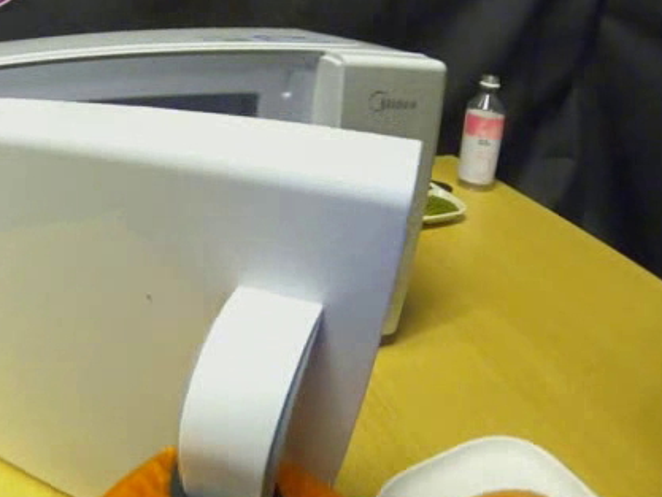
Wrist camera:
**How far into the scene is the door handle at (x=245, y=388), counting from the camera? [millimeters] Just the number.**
98

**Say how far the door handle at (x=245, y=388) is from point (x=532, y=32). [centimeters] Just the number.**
93.2

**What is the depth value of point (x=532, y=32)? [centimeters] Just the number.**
79.9

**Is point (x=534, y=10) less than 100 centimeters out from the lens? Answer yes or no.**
yes

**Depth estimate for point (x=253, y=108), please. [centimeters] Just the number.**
28.2

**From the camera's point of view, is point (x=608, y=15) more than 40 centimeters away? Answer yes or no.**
yes

